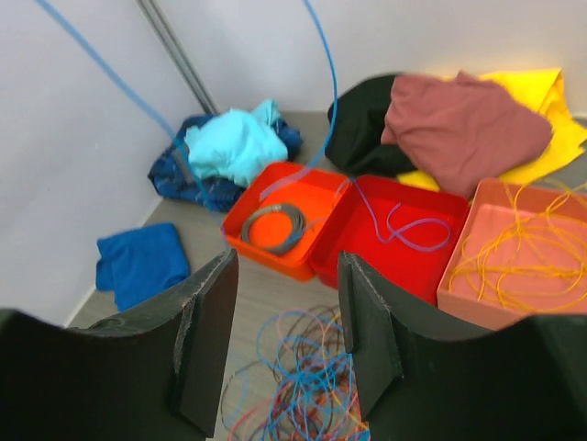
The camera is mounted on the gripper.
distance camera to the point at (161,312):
8.3 cm
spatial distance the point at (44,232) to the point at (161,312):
76.6 cm
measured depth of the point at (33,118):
64.6 cm
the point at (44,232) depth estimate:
69.6 cm
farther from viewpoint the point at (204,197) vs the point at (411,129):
the point at (204,197)
